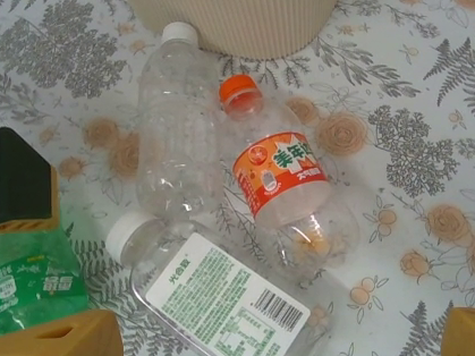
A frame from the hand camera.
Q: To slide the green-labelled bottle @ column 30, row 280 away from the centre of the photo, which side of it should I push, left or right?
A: right
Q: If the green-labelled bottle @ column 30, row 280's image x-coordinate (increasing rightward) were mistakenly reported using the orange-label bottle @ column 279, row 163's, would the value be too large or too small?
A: too large
